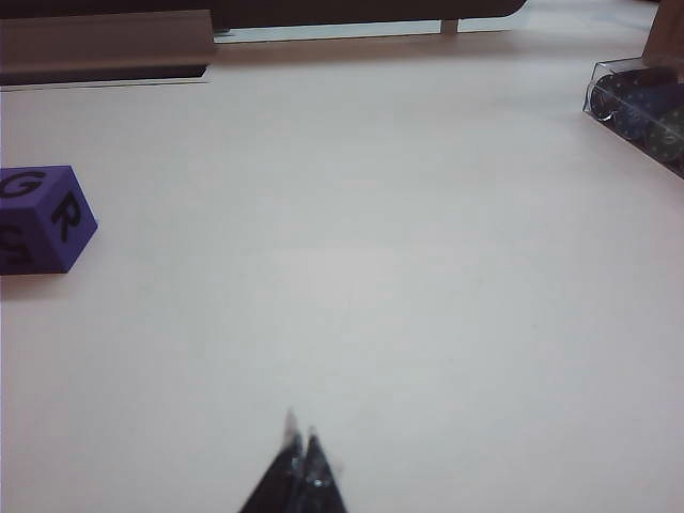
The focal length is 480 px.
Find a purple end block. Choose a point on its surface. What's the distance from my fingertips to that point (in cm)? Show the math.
Where the fingertips would meet: at (302, 443), depth: about 9.6 cm
Purple end block: at (48, 224), depth: about 29.4 cm
Ahead = object depth - fingertip depth = 29.4 - 9.6 = 19.8 cm
Right of the fingertips: about -17.1 cm
Down from the fingertips: about -5.5 cm
Distance = sqrt(ahead^2 + right^2 + down^2) = sqrt(19.8^2 + (-17.1)^2 + (-5.5)^2) = 26.7 cm
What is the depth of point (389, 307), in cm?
27.8
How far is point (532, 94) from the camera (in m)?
0.512
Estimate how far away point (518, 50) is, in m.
0.623
